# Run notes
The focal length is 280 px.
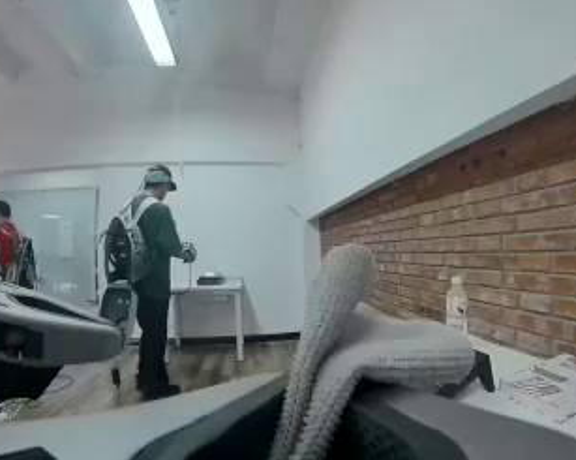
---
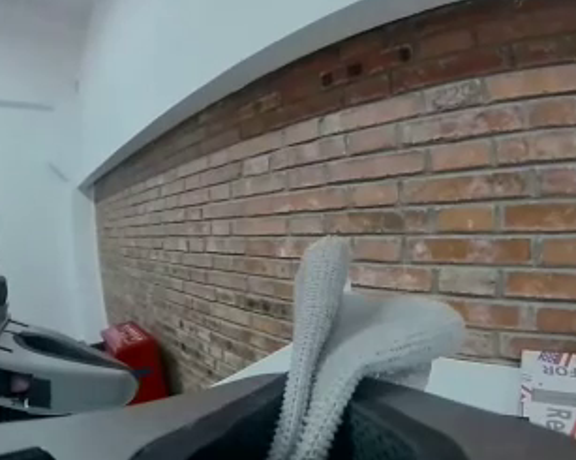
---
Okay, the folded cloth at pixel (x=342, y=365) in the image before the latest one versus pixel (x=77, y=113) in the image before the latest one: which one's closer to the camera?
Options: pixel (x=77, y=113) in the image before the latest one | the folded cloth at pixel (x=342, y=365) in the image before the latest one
the folded cloth at pixel (x=342, y=365) in the image before the latest one
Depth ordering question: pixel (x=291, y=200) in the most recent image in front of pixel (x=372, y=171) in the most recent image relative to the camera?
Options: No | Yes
No
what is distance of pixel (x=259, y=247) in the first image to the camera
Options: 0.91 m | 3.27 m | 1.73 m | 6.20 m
3.27 m
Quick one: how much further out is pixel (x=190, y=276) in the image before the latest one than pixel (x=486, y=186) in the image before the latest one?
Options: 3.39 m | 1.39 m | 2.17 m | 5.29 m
2.17 m
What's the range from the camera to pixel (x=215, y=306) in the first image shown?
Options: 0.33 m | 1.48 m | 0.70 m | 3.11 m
3.11 m
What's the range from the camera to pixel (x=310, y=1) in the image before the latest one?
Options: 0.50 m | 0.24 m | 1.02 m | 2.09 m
2.09 m
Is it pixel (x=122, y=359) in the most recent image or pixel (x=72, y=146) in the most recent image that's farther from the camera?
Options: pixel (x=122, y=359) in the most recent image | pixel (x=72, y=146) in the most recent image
pixel (x=72, y=146) in the most recent image
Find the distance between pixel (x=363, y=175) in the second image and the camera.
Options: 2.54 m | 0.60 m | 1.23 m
0.60 m
